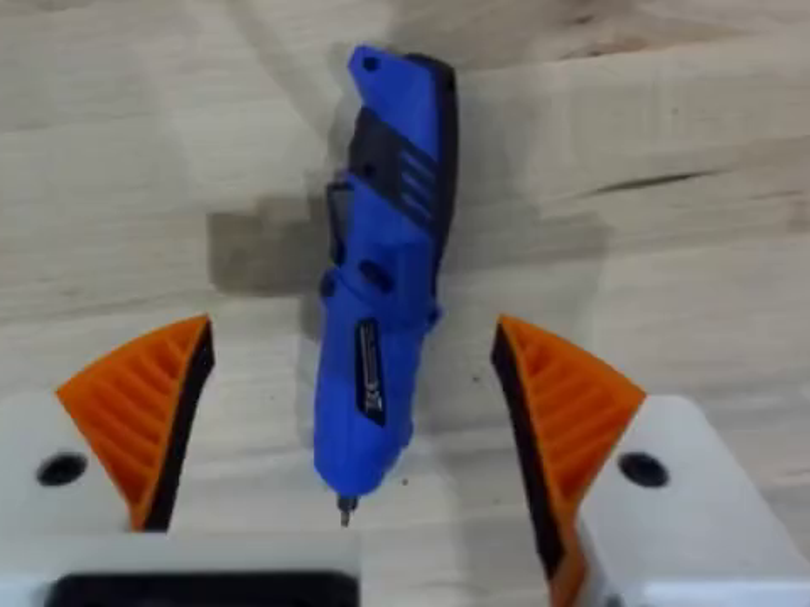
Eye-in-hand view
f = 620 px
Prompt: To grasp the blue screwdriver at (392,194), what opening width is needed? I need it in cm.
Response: 5.1 centimetres.

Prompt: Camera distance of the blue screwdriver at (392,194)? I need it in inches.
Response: 9.9 inches.

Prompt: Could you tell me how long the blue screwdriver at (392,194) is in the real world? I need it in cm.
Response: 20.1 centimetres.

